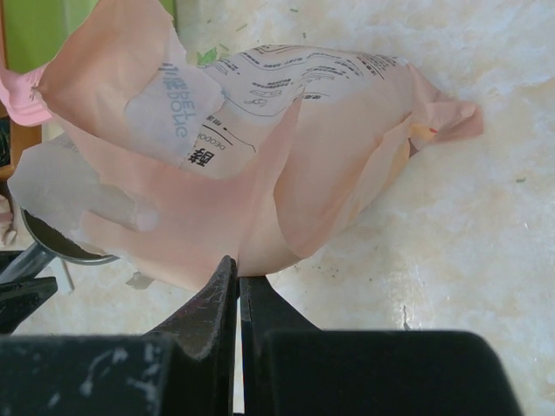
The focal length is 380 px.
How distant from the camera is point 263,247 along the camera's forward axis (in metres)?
0.127

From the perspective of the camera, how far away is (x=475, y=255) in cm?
30.8

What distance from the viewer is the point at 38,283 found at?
0.660ft

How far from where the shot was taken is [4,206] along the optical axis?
620mm

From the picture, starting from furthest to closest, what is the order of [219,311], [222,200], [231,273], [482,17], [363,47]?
[363,47], [482,17], [222,200], [231,273], [219,311]

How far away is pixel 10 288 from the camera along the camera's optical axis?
0.604ft

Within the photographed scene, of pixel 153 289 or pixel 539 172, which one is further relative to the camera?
pixel 153 289

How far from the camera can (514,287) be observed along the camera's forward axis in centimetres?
29.5

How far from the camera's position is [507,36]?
305mm

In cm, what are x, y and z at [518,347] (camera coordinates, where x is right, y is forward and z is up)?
(18.1, 29.3, -10.5)

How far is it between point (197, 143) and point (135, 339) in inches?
5.95

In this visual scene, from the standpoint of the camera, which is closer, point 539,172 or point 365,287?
point 539,172

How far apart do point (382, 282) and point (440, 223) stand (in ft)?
0.233

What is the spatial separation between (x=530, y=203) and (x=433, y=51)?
0.480ft

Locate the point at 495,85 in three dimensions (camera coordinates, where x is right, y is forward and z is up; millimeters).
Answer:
(171, 307, 97)

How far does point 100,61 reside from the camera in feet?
0.574

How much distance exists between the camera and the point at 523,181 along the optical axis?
11.64 inches

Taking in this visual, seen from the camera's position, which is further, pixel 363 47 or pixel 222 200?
pixel 363 47

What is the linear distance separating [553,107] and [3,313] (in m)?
0.381

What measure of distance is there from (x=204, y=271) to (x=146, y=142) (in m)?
0.069

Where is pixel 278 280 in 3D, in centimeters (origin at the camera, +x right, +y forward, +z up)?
(0.0, 38.8, -7.4)

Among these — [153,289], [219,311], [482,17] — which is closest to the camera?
[219,311]

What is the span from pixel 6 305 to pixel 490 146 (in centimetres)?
34.4
